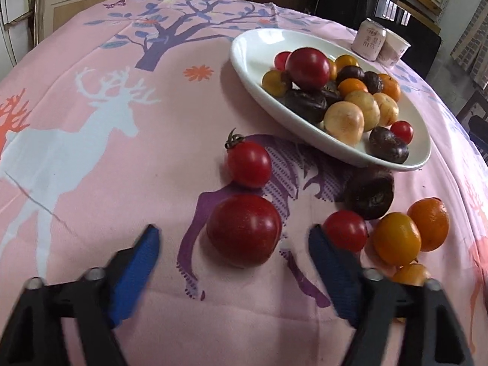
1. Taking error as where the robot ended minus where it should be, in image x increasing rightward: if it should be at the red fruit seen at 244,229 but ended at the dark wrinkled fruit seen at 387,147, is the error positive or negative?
positive
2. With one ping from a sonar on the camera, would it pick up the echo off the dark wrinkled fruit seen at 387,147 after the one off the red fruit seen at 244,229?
yes
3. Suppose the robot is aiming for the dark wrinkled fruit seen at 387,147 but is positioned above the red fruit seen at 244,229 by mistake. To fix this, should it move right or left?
right
